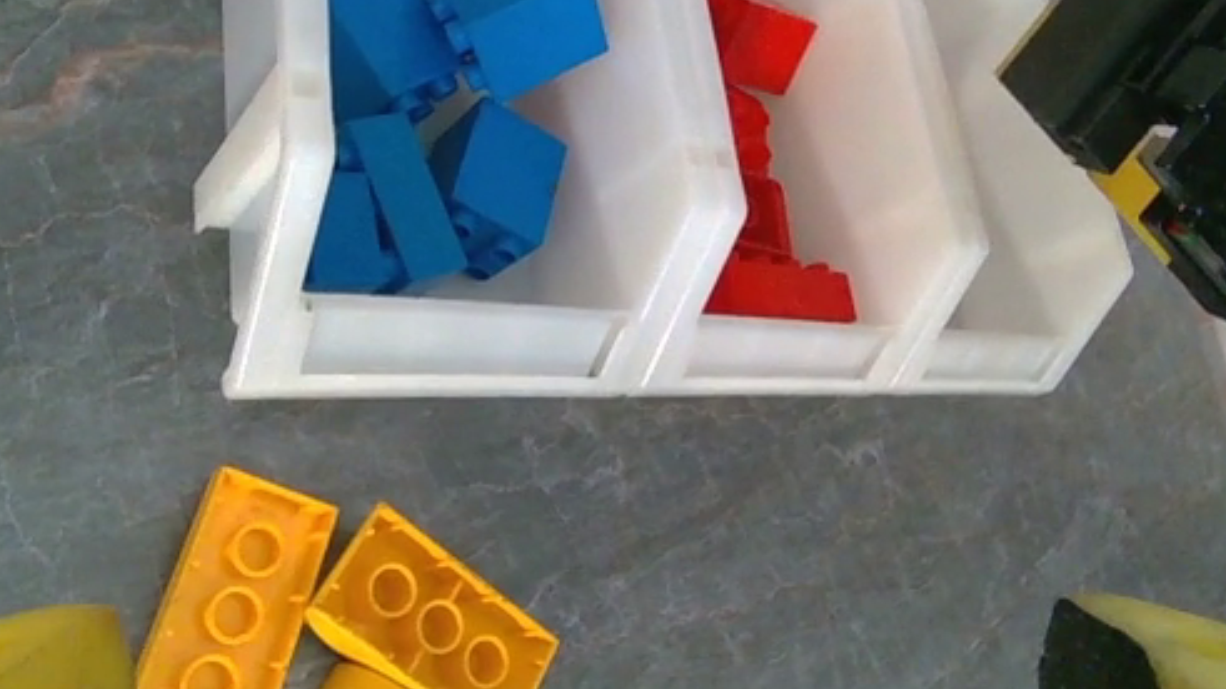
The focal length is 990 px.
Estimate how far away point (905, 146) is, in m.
0.356
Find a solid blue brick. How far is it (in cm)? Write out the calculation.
Position in the image: (493, 161)
Opposite edges: (478, 104), (531, 249)
Apparent size = √((531 - 478)² + (249 - 104)²) = 154 px
True size ≈ 4.6 cm
Depth = focal length · true size / apparent size = 990 · 4.6 / 154 = 29.6 cm
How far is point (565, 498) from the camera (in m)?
0.308
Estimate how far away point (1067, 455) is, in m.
0.484
